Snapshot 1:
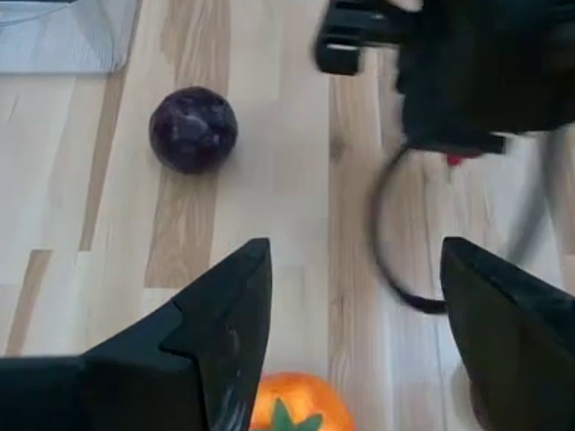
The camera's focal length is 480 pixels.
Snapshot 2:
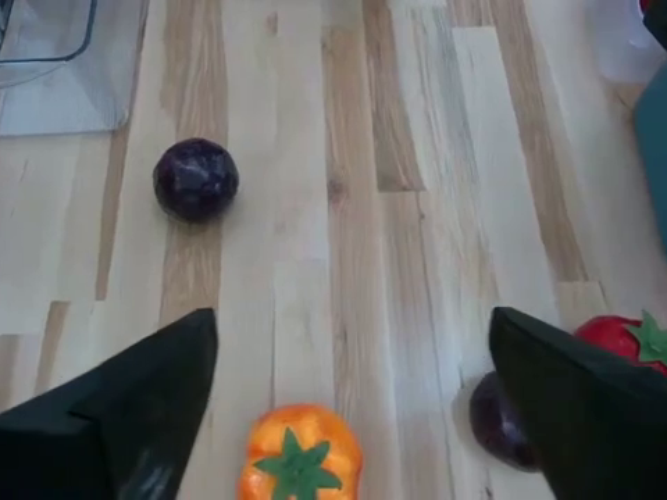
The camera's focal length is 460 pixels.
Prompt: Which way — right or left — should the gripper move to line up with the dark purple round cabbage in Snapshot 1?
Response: left

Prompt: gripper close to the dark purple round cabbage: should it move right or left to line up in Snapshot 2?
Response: left

